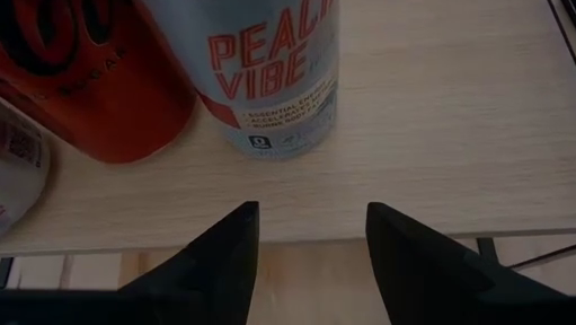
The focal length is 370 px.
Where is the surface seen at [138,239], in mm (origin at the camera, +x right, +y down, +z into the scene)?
(-67, 34, 161)

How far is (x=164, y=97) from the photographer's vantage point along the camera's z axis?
0.504ft

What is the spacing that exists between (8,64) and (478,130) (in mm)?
176

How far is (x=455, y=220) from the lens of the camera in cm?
14.7

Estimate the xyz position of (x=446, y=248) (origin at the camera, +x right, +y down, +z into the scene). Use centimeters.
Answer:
(3.3, 1.8, 7.5)

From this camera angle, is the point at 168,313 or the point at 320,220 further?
the point at 320,220

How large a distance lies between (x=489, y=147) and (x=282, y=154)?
0.294 ft

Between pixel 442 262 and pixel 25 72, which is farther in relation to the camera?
pixel 25 72

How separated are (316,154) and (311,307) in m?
0.156

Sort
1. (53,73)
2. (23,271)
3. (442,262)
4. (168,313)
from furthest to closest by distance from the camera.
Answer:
(23,271) > (53,73) > (442,262) > (168,313)

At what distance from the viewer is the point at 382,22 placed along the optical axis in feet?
0.635

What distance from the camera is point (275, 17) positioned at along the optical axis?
89 mm

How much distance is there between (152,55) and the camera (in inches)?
5.40

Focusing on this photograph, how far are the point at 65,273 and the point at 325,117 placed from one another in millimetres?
281

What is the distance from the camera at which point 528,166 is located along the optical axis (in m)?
0.152

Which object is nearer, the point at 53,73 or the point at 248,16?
the point at 248,16

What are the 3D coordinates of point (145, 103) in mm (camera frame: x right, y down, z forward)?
(-58, -24, 147)

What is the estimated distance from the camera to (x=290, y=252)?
293mm

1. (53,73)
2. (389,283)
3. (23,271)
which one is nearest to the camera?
(389,283)

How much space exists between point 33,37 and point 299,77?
77 millimetres

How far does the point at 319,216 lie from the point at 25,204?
132mm

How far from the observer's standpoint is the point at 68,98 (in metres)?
0.124

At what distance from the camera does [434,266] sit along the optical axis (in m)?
0.069
